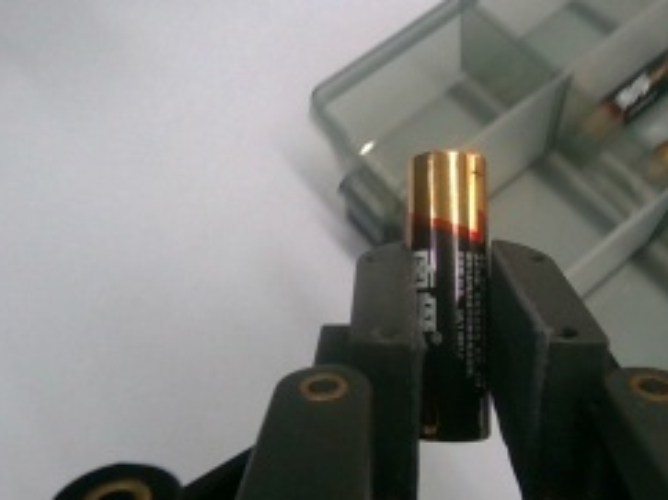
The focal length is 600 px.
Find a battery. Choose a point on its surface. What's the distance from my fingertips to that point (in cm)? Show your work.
Where the fingertips would meet: pixel (441, 302), depth ~ 11.2 cm
Battery: pixel (445, 230), depth ~ 9.7 cm
Ahead = object depth - fingertip depth = 9.7 - 11.2 = -1.5 cm
Right of the fingertips ~ 0.0 cm
Down from the fingertips ~ -1.2 cm
Straight-line distance = sqrt(ahead**2 + right**2 + down**2) = sqrt((-1.5)**2 + 0.0**2 + (-1.2)**2) = 1.9 cm
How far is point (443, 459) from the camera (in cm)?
18.5
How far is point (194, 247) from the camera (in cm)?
22.4
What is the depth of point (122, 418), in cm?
20.2
